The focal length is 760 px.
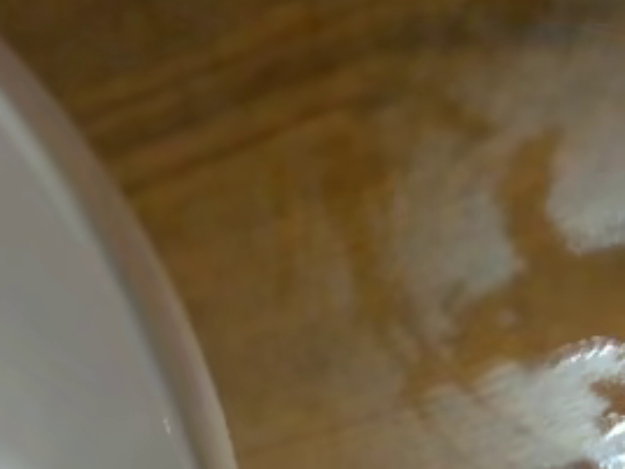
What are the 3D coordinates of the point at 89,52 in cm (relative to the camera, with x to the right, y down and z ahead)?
(-4.9, -4.0, 16.5)

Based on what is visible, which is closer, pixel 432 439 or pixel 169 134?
pixel 169 134

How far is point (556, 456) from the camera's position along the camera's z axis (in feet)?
0.643

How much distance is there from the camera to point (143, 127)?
0.556ft

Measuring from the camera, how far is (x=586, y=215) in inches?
7.11

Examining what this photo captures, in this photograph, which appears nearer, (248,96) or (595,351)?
(248,96)

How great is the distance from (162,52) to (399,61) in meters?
0.052

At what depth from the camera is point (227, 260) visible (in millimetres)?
178

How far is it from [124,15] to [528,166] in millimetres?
95

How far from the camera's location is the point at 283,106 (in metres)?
0.170

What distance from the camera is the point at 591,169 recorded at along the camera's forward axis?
0.584 ft

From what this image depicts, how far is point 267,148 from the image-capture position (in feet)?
0.565

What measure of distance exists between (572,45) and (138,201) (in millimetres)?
101

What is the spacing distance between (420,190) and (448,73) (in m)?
0.026

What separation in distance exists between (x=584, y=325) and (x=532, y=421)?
27mm

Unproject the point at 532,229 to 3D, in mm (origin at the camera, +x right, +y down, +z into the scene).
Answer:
(50, -1, 181)

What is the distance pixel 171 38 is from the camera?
0.542 feet

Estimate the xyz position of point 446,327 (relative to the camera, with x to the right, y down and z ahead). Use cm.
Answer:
(3.2, 2.3, 18.6)

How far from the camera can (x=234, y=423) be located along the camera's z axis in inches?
7.44

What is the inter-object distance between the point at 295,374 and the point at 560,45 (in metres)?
0.095
